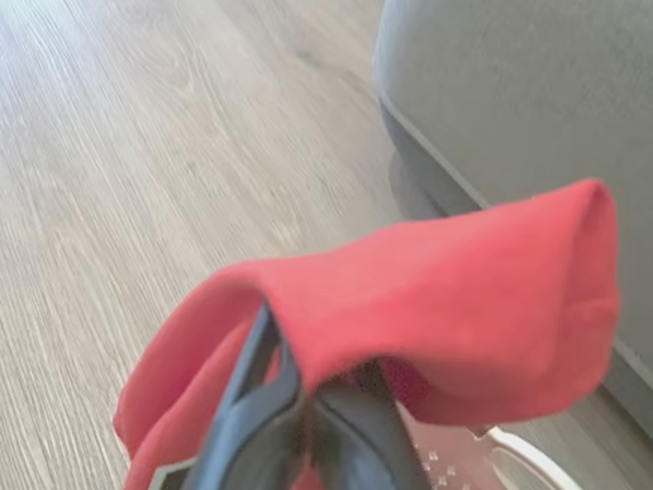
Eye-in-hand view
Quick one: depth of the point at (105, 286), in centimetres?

54.4 cm or so.

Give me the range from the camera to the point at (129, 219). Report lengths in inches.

The point at (129, 219) sits about 23.2 in away.

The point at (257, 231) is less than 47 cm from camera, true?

No

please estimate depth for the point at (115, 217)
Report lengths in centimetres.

59.0 cm, roughly.

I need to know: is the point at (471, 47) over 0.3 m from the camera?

Yes

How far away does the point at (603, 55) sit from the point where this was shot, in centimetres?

Maybe 36.3 cm.

